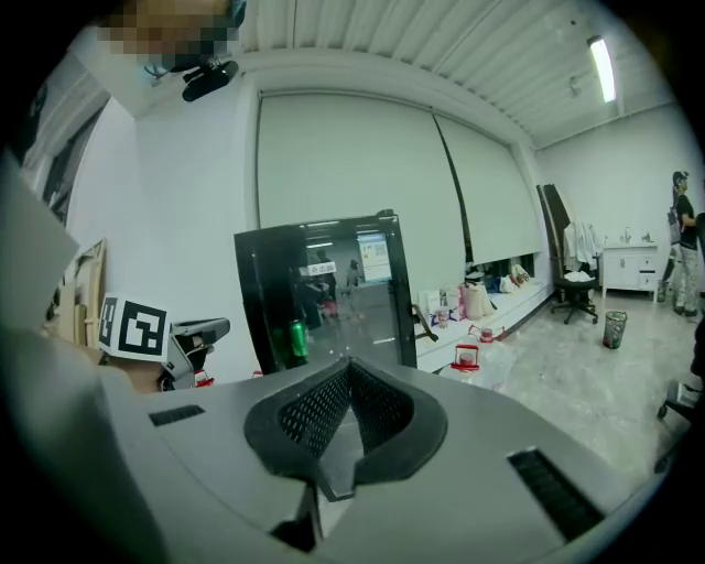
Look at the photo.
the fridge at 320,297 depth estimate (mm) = 362
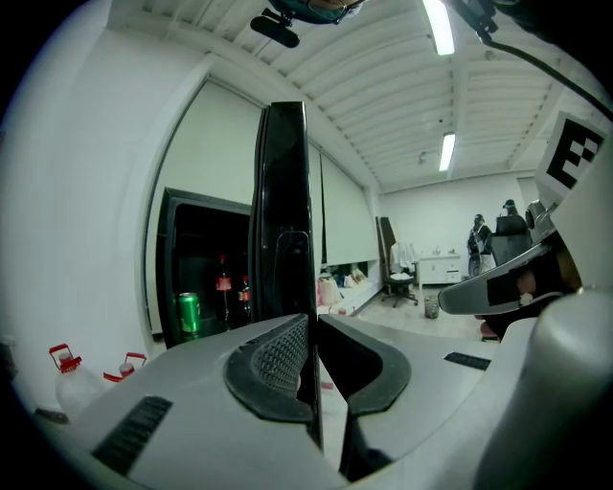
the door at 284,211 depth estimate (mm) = 111
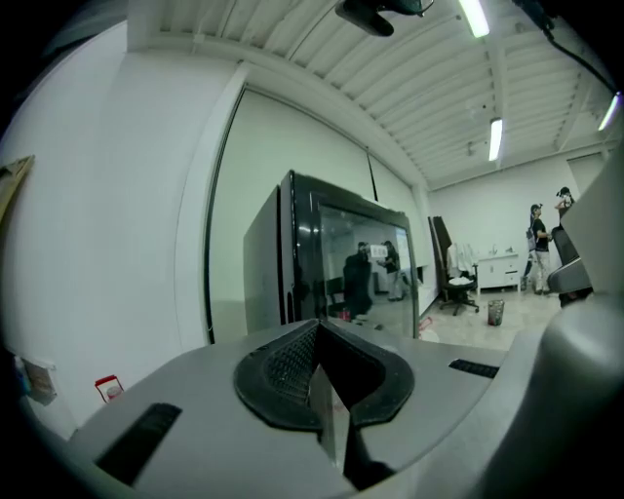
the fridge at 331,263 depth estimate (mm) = 201
